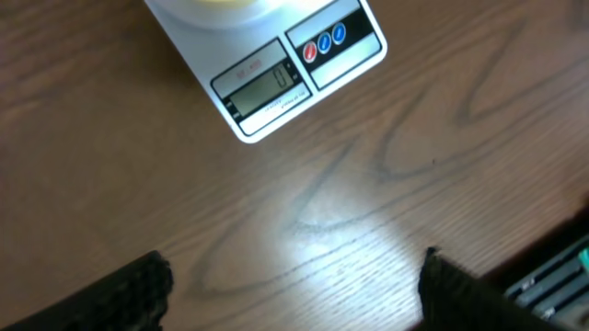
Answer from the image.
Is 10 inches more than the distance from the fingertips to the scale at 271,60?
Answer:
Yes
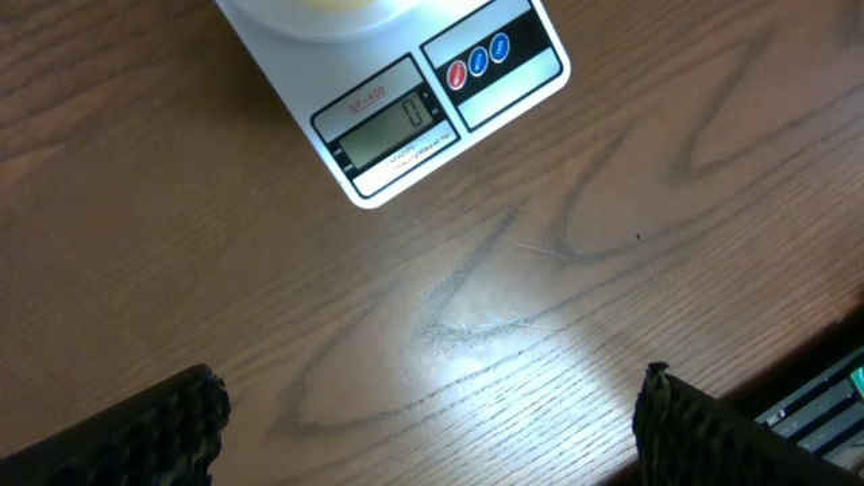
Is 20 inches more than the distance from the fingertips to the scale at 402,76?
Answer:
Yes
